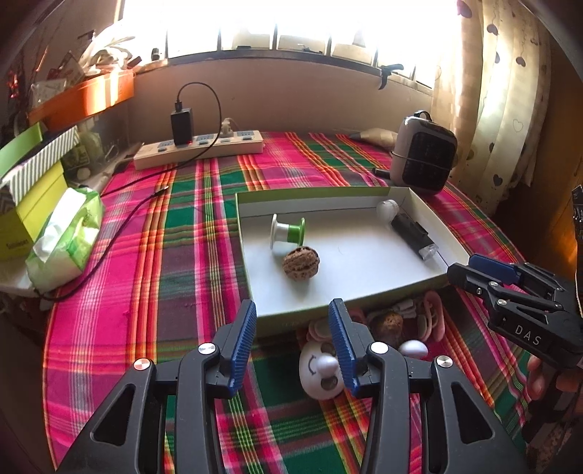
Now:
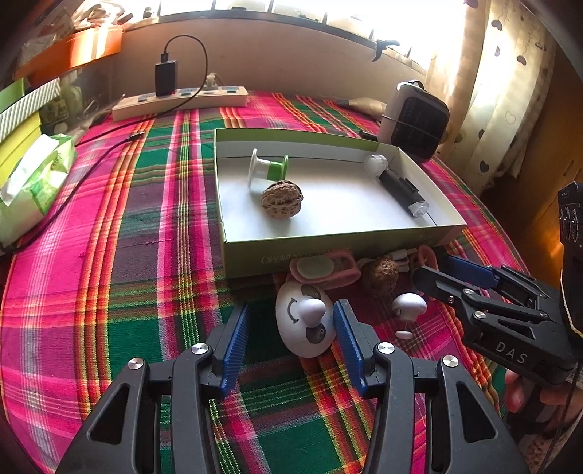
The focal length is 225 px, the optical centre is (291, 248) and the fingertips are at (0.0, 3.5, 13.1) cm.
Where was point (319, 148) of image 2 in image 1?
[333, 200]
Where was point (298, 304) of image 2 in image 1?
[317, 360]
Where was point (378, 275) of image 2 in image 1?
[383, 330]
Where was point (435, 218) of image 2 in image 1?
[444, 257]
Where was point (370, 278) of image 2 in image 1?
[376, 332]
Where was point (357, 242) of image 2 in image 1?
[366, 302]
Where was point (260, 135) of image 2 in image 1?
[278, 194]
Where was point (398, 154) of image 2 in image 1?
[408, 195]
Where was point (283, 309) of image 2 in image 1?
[304, 364]
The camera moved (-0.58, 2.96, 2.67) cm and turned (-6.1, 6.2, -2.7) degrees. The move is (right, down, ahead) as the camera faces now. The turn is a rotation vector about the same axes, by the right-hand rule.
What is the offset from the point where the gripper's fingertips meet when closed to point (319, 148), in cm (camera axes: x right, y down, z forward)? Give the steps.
Match in image 1: (333, 200)
Lens distortion: too large to triangulate
Depth ≈ 23.9 cm
Right of the camera ≈ 3.2 cm
Down from the camera ≈ -11.5 cm
From the fingertips = (right, down, depth) - fingertips = (3.2, -11.5, 23.9) - (0.0, 3.5, 13.1) = (3.2, -15.0, 10.8) cm
Between the fingers? no
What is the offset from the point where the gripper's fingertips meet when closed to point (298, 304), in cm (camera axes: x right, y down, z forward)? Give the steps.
Match in image 1: (317, 360)
Lens distortion: too large to triangulate
Depth ≈ 11.1 cm
Right of the camera = (x - centre x) · depth / focal length = (298 - 291) · 11.1 / 225 = 0.3 cm
Down from the camera = (y - centre y) · depth / focal length = (304 - 248) · 11.1 / 225 = 2.8 cm
From the fingertips = (right, down, depth) - fingertips = (0.3, 2.8, 11.1) - (0.0, 3.5, 13.1) = (0.3, -0.7, -2.0) cm
Between the fingers? maybe
